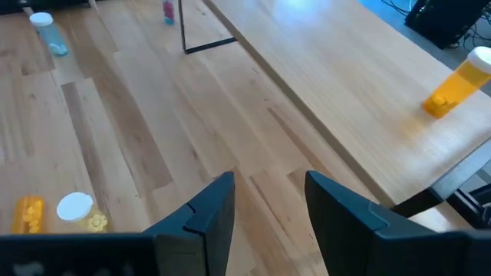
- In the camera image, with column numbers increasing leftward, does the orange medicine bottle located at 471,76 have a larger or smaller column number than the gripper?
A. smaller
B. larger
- A.
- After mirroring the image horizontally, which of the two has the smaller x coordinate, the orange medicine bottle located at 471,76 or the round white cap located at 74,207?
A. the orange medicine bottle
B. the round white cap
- A.
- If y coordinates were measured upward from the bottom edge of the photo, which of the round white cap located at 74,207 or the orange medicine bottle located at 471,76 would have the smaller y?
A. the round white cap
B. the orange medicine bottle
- A.
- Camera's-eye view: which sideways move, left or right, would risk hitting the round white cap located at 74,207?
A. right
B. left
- B.
